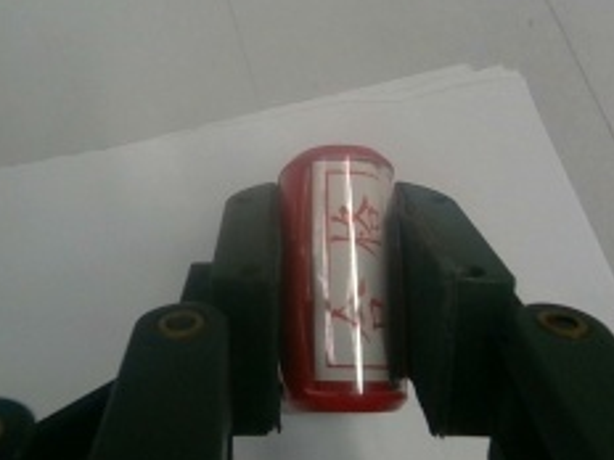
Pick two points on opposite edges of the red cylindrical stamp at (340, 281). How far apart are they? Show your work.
Actual size ≈ 4.2 cm
Edge pixels: (337, 146), (344, 410)
Apparent size = √((344 - 337)² + (410 - 146)²) = 264 px
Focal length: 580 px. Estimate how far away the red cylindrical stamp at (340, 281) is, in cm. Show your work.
Depth = focal length · actual size / apparent size = 580 · 4.2 / 264 = 9.2 cm
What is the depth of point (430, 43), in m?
0.161
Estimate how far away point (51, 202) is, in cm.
13.9
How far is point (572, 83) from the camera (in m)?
0.161
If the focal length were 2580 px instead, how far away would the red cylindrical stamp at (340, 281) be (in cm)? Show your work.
Depth = focal length · actual size / apparent size = 2580 · 4.2 / 264 = 41.0 cm
